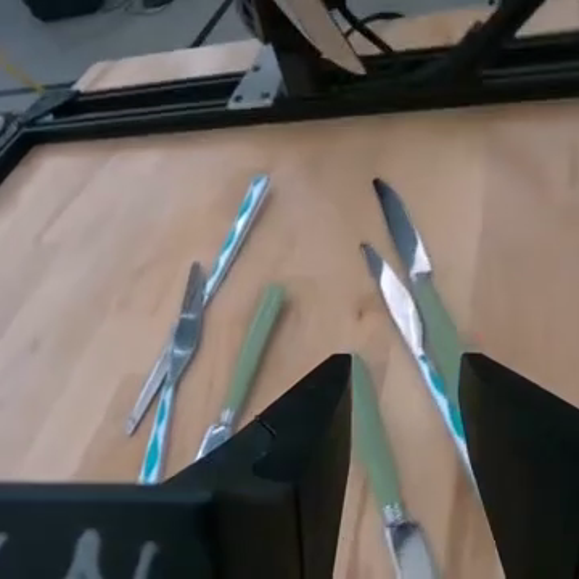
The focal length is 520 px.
Question: To get the blue-patterned handle at <254, 195> onto the pale green handle at <269, 306>, is the required image direction down or up?
Answer: down

Question: is the pale green handle at <269, 306> on the left or right of the robot's hand in this shot?
Answer: left

Question: From the blue-patterned handle at <254, 195>, is the gripper toward the right or left edge of the image?
Answer: right

